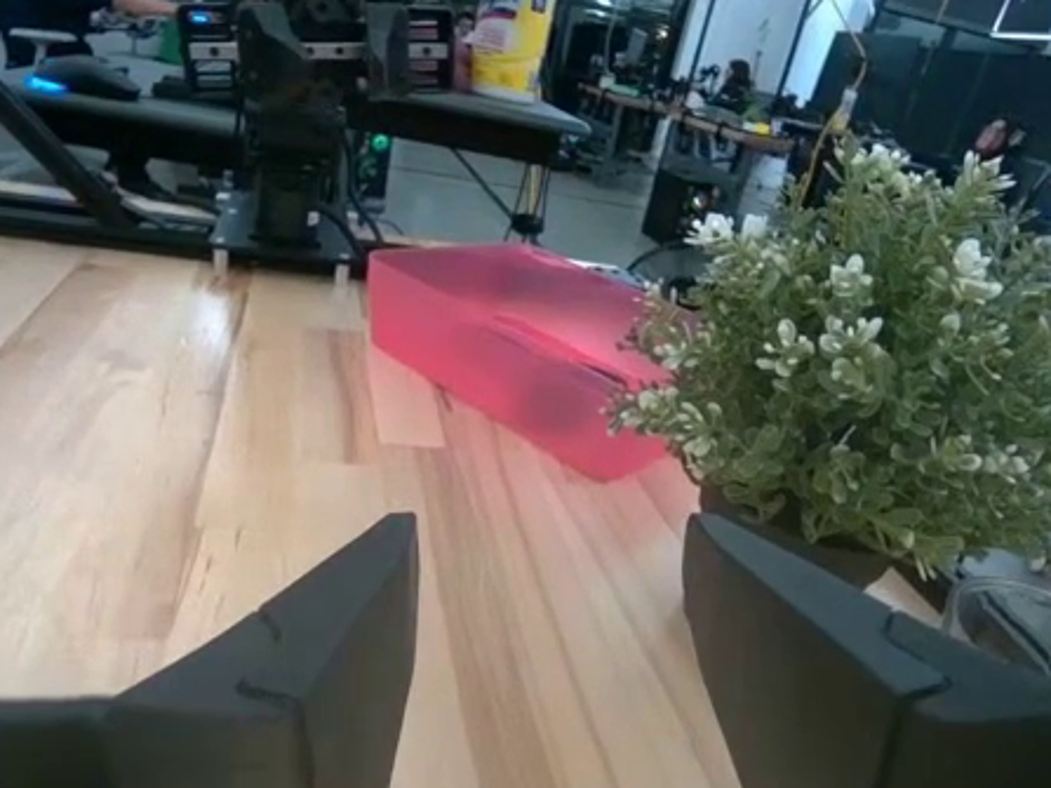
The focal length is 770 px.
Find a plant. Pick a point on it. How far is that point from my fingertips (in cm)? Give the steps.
Where the fingertips would meet: at (560, 546), depth: about 10.9 cm
Plant: at (899, 398), depth: about 23.3 cm
Ahead = object depth - fingertip depth = 23.3 - 10.9 = 12.4 cm
Right of the fingertips: about 11.6 cm
Down from the fingertips: about -2.4 cm
Straight-line distance = sqrt(ahead^2 + right^2 + down^2) = sqrt(12.4^2 + 11.6^2 + (-2.4)^2) = 17.1 cm
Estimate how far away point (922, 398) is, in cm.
23.6
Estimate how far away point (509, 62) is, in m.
1.094
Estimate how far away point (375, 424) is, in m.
0.480
